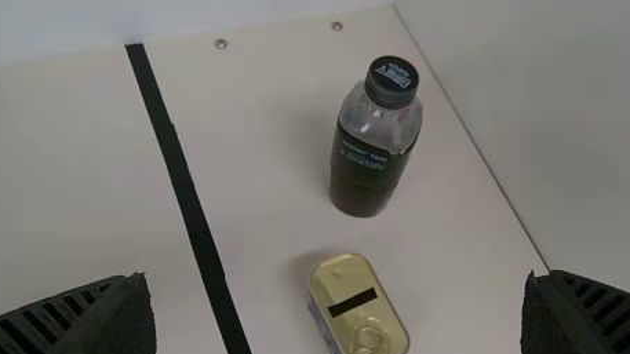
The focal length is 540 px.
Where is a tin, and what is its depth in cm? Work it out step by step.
Location: (356, 314)
Endpoints: (324, 332), (388, 297)
Span in pixels = sqrt((388 - 324)**2 + (332 - 297)**2) = 73 px
Physical span ~ 6.0 cm
Distance from the camera = focal length * physical span / span in pixels = 540 * 6.0 / 73 = 44.4 cm
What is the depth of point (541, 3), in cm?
46.7
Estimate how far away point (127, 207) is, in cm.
49.2
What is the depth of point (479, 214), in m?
0.566
